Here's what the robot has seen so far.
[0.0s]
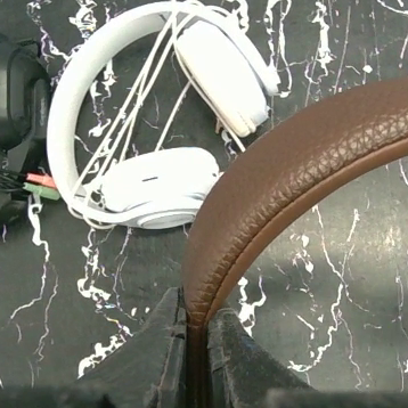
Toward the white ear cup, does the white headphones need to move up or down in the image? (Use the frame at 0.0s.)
up
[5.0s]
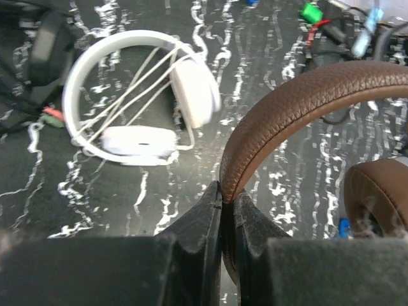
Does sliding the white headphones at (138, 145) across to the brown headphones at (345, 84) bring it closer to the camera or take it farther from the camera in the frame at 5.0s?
closer
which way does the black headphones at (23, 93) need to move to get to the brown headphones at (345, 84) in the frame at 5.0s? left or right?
right
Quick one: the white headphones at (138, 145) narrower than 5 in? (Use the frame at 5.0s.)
no
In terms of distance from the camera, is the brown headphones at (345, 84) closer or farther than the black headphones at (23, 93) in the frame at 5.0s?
closer
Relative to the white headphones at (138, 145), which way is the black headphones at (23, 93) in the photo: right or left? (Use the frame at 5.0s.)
left
